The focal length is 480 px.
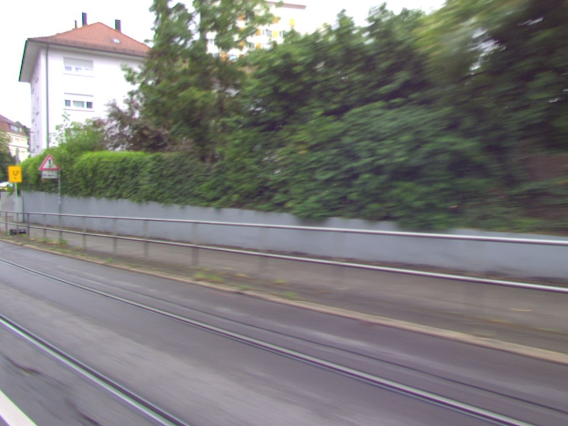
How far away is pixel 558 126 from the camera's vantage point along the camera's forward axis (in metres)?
6.91

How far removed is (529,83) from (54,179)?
72.1ft

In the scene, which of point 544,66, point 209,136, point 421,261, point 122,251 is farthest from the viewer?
point 209,136

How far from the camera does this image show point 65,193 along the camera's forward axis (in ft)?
75.4

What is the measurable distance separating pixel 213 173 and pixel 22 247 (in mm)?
6600

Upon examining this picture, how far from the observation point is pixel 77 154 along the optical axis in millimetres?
21091

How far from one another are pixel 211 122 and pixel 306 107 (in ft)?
13.6

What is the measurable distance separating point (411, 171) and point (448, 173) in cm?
75

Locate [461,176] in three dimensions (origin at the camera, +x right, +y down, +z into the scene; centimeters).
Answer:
(297, -59, 779)

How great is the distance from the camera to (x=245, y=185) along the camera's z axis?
39.8 ft

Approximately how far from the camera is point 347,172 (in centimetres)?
952

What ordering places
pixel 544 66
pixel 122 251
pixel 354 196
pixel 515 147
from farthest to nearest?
1. pixel 122 251
2. pixel 354 196
3. pixel 515 147
4. pixel 544 66

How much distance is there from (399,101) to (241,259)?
4516 mm

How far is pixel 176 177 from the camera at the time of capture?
14.8 meters

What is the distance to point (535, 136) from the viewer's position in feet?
22.9

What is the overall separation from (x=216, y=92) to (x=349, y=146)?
5414 millimetres

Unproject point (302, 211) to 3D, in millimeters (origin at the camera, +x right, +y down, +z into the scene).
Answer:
(426, -31, 10327)

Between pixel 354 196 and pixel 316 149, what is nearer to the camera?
pixel 354 196

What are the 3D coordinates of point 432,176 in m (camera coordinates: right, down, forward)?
(2.56, -0.60, 8.06)

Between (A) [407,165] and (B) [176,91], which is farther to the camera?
(B) [176,91]

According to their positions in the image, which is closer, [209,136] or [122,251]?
[122,251]

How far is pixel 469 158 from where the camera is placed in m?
7.67

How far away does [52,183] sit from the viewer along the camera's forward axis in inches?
978
